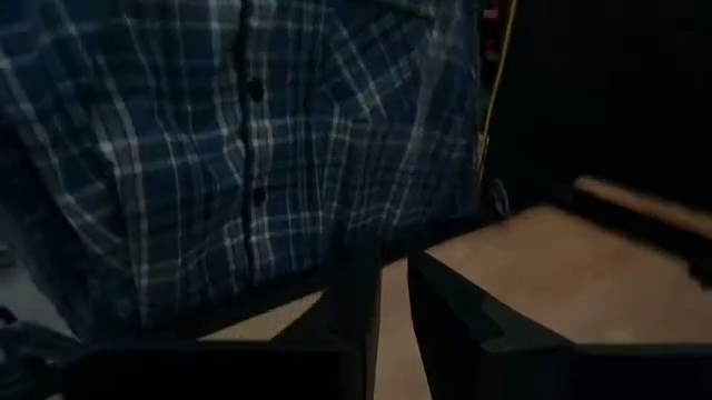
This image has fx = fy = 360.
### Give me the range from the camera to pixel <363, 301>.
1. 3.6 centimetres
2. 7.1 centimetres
2.

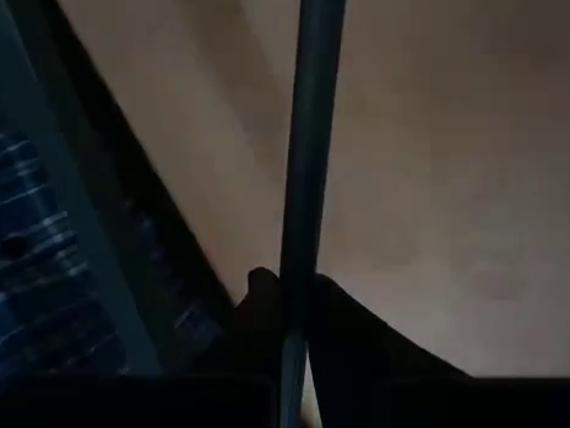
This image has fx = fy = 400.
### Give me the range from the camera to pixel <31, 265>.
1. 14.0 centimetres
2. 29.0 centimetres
2.

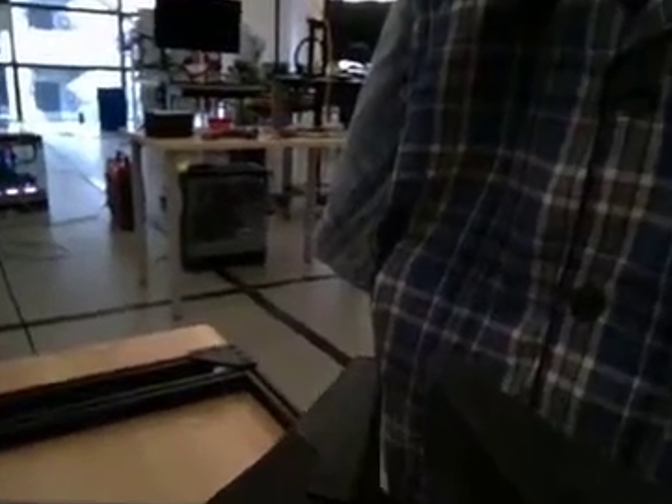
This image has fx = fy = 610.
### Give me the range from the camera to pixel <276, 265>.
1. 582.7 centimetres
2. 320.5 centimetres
2.

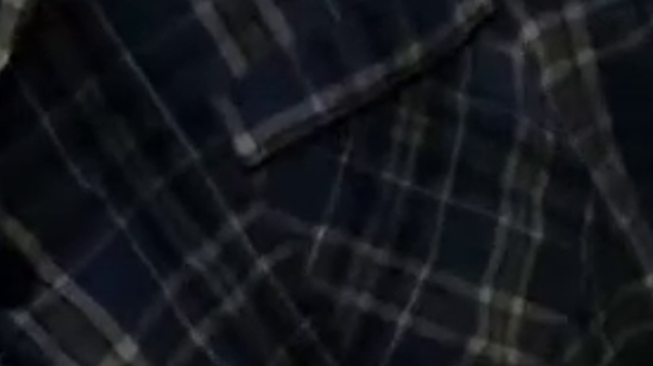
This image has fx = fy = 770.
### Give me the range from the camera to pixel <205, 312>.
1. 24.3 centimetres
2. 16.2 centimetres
1.

